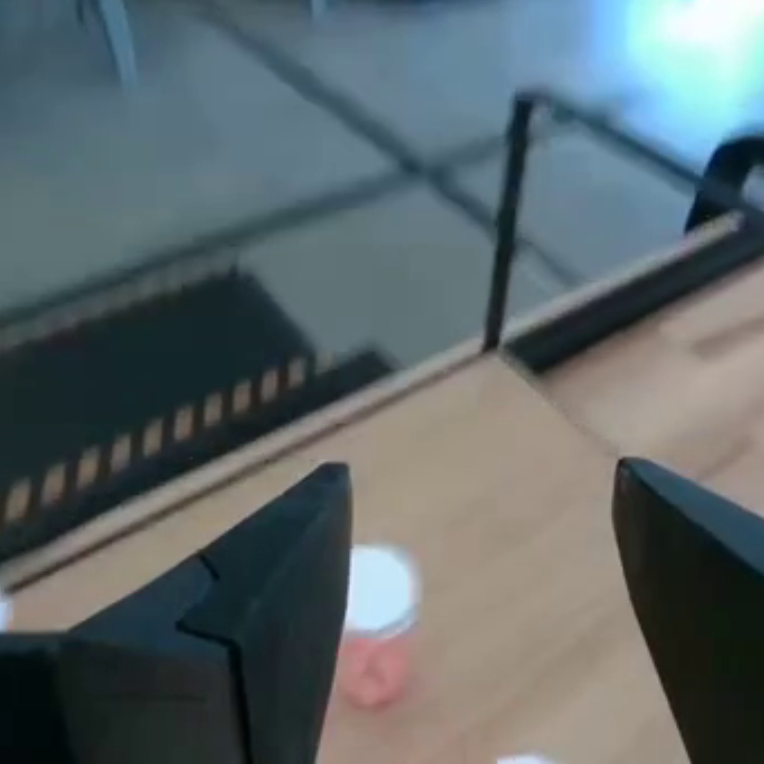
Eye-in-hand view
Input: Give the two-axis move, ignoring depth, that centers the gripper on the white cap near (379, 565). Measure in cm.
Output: 2.1 centimeters to the left, 7.1 centimeters down
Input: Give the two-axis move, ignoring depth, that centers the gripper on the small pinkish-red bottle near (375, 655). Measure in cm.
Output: 2.2 centimeters to the left, 9.7 centimeters down
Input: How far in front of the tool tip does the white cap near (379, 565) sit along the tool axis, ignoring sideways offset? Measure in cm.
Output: 8.3 centimeters
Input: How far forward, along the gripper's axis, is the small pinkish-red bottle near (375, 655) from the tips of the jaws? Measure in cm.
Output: 7.5 centimeters
